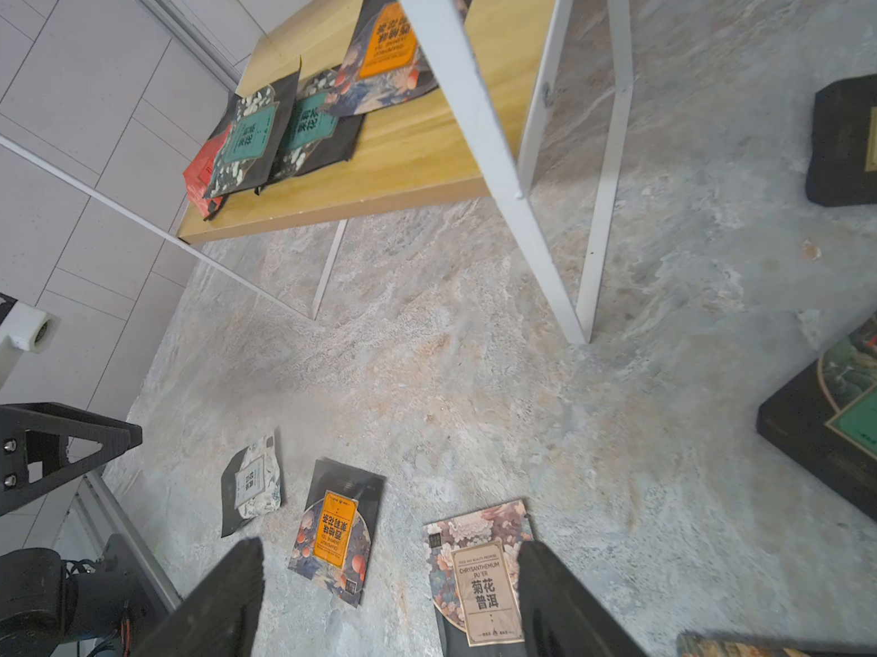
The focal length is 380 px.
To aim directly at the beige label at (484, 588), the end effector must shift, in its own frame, down.
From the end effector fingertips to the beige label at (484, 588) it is 18 cm.
